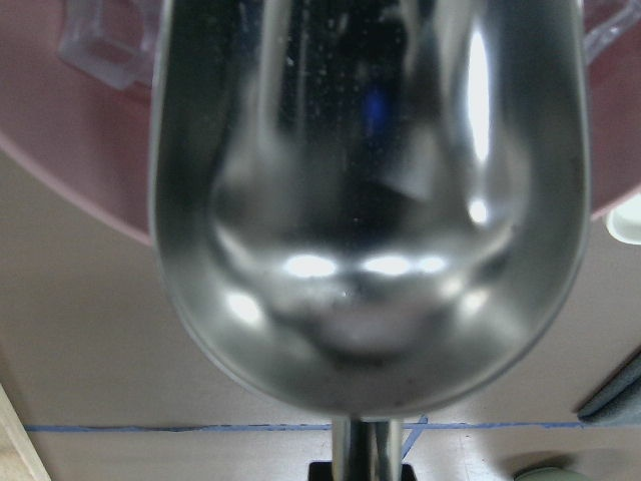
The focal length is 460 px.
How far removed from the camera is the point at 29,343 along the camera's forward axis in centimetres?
29.7

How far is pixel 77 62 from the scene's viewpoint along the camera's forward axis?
0.401ft

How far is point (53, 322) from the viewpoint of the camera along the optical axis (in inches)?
11.28

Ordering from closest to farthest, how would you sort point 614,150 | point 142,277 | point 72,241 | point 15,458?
1. point 614,150
2. point 72,241
3. point 142,277
4. point 15,458

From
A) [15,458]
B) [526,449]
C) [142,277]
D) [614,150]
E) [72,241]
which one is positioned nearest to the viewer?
[614,150]

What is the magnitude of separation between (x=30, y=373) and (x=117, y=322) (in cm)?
8.8

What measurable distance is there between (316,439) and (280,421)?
52 millimetres

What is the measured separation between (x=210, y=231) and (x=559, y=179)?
8.4 cm

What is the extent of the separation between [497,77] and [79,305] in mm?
264

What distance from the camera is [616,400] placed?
0.408 meters

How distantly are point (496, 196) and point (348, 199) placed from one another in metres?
0.036

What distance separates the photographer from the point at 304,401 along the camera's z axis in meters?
0.106

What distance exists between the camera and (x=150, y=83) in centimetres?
13.2

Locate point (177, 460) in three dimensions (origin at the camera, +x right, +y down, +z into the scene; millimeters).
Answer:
(-134, 206, 431)

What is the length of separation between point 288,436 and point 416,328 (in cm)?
35.5

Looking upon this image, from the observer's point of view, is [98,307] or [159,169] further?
[98,307]

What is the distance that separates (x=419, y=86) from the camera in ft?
0.349

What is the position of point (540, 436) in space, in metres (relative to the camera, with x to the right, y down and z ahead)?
(0.226, 0.204, 0.477)

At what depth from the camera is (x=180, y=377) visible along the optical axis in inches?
13.41

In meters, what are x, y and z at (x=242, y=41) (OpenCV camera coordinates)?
(-0.017, -0.043, 0.102)

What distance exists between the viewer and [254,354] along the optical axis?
10.5 centimetres

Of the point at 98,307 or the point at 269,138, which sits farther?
the point at 98,307

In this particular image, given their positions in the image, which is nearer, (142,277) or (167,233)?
(167,233)
